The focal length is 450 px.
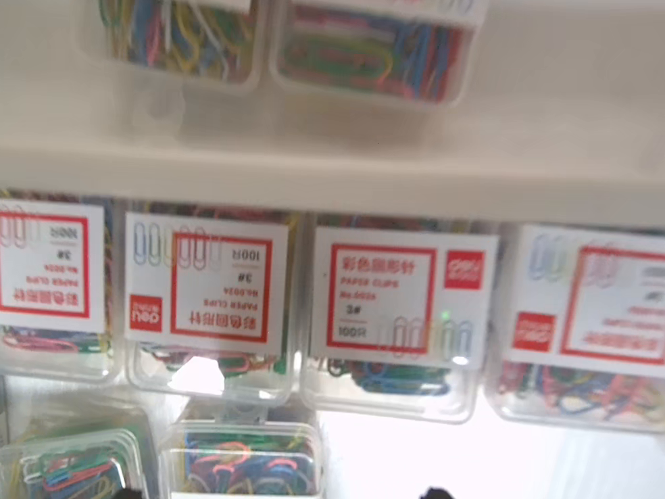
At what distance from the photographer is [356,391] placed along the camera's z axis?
134 millimetres

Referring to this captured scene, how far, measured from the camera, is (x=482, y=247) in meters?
0.124

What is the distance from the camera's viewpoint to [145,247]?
122 millimetres

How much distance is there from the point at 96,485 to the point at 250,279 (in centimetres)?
8.6

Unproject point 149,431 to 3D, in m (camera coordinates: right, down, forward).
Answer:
(-0.067, 0.061, 0.155)

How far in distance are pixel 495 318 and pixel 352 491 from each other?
0.260ft

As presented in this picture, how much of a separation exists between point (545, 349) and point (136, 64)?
0.134 metres

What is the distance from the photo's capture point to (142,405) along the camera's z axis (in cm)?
15.4

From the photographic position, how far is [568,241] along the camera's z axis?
125 millimetres

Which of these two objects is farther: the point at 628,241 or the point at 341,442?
the point at 341,442

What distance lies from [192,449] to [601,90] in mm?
159

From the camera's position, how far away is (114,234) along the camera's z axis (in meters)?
0.122

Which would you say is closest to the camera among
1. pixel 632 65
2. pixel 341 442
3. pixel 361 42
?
pixel 361 42

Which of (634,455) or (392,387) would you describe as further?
(634,455)

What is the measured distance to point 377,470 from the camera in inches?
6.29

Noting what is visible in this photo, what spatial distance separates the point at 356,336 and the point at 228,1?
8.9 cm

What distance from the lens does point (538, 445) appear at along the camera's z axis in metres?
0.158

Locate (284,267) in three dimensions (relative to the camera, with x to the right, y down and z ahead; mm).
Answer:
(-14, 5, 123)

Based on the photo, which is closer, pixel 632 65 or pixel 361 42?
pixel 361 42

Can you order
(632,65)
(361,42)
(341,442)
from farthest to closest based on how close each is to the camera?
(341,442)
(632,65)
(361,42)

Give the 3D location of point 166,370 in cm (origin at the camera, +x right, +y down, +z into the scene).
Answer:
(-5.2, 3.5, 13.4)

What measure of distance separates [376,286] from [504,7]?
0.270ft

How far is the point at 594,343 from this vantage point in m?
0.130
